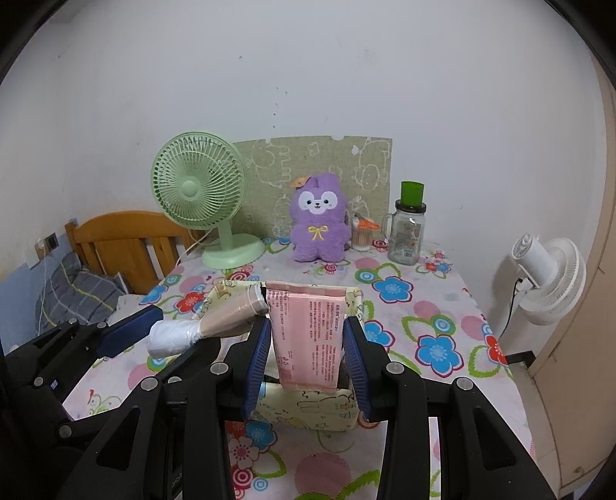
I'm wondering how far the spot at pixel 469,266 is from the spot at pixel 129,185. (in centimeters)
Roughly 121.7 cm.
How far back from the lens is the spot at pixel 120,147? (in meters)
Roughly 0.584 m.
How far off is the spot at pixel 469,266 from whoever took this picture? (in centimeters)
Roughly 64.5 cm.
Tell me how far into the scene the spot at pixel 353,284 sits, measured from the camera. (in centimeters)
Roughly 46.7 cm.
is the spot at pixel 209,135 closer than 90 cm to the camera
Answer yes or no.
Yes.
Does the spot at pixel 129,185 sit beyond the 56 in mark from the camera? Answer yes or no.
No.
